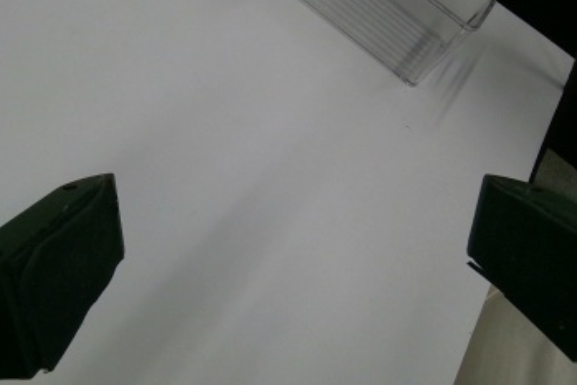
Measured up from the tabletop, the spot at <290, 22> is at 0.0 centimetres.
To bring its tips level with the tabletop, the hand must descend 11.8 centimetres.
